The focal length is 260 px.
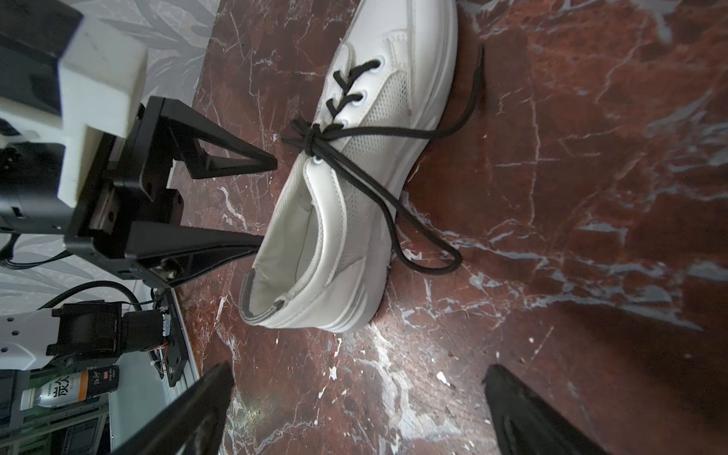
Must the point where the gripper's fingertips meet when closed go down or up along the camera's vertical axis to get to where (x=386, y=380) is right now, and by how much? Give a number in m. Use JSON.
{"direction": "down", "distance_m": 0.050}

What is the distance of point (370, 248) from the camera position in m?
0.163

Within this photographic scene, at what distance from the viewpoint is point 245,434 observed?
0.288 meters

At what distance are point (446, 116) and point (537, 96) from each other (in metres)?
0.050

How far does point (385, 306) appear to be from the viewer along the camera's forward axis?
0.188 m

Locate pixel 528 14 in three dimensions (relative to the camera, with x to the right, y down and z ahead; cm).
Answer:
(9.9, -11.5, 14.6)

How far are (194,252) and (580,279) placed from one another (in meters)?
0.212

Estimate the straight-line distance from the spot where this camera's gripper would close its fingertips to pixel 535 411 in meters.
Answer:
0.056

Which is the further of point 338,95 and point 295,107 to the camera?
point 295,107

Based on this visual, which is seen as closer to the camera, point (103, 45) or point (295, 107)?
point (103, 45)

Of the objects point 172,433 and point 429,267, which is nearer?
point 172,433

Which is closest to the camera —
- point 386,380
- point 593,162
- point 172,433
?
point 172,433

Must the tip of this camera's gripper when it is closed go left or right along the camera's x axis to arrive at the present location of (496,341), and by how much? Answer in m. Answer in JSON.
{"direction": "right", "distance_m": 0.079}

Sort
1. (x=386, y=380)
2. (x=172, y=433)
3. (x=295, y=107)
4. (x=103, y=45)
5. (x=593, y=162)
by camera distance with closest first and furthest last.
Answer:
(x=172, y=433) < (x=103, y=45) < (x=593, y=162) < (x=386, y=380) < (x=295, y=107)

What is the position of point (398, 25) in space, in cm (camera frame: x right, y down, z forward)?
(2.5, -10.9, 14.6)

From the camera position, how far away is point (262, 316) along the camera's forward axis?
5.65 inches

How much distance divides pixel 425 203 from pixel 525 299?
7.8 cm

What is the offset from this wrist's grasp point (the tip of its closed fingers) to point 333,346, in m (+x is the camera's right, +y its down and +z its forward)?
(-0.017, 0.042, 0.122)

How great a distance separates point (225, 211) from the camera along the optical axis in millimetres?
384

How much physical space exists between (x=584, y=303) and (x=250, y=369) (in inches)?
12.22

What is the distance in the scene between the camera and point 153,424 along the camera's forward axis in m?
0.066

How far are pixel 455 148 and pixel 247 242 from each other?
15.0 centimetres

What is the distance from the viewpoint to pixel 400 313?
0.588 feet

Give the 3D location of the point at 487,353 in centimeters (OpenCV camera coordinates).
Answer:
(7.3, 6.5, 14.2)

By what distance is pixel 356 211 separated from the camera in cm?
14.3

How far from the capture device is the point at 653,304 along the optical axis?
0.106m

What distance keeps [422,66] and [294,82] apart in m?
0.204
